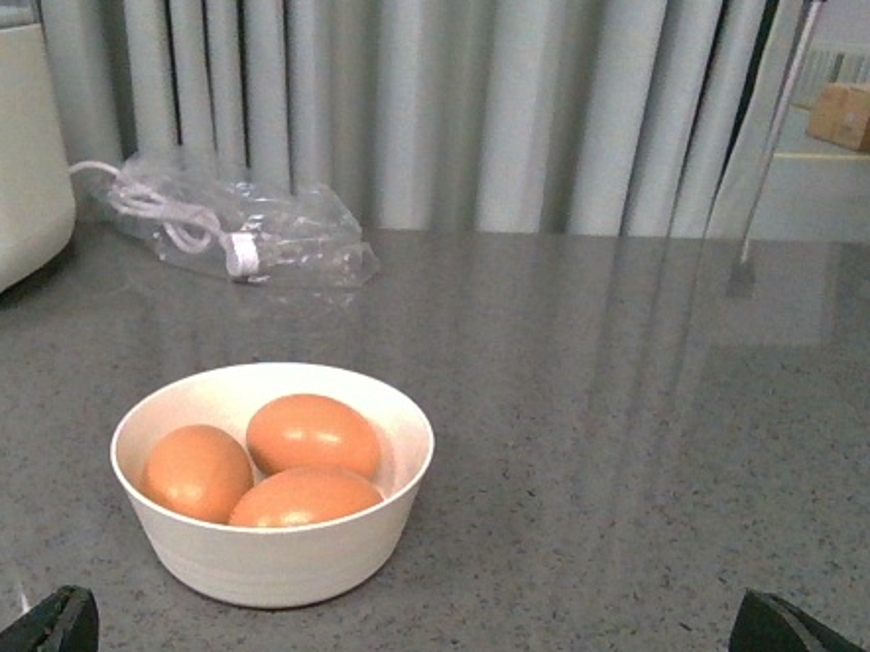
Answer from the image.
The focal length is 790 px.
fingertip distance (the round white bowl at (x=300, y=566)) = 0.162 metres
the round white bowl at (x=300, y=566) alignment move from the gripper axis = left by 0.021 metres, down by 0.098 metres
